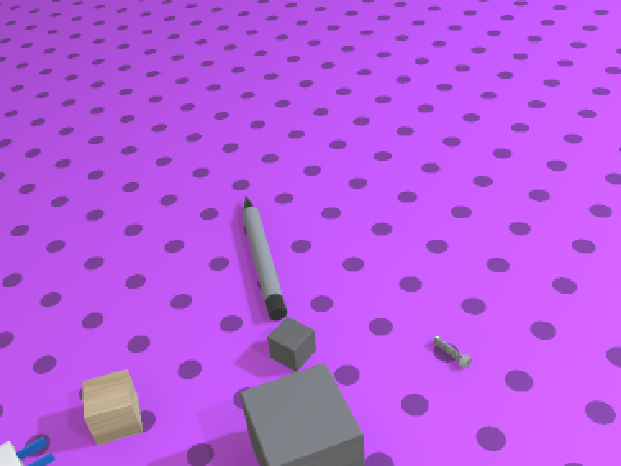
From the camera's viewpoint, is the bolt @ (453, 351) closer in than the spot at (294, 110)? yes
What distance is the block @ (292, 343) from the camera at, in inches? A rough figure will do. approximately 16 inches
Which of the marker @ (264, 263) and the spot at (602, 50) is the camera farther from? the spot at (602, 50)
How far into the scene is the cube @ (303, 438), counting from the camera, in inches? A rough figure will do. approximately 13 inches
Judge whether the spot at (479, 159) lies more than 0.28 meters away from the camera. yes
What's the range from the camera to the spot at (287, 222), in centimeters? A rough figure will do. approximately 53 centimeters
